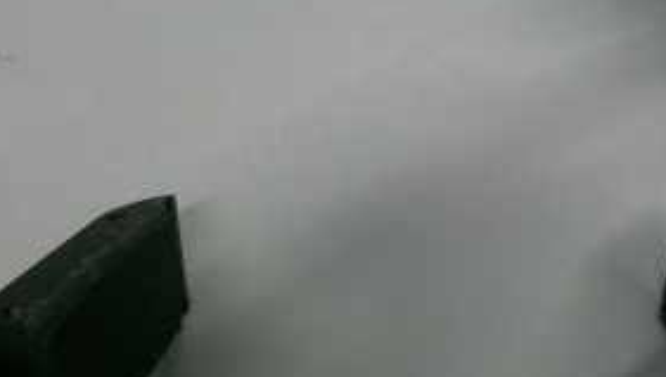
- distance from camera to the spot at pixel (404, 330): 97 mm
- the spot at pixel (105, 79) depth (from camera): 129 mm
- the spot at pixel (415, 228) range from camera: 105 mm
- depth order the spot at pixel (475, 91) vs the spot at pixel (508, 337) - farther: The spot at pixel (475, 91)
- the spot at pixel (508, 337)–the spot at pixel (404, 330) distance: 20 mm
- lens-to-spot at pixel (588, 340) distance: 93 mm
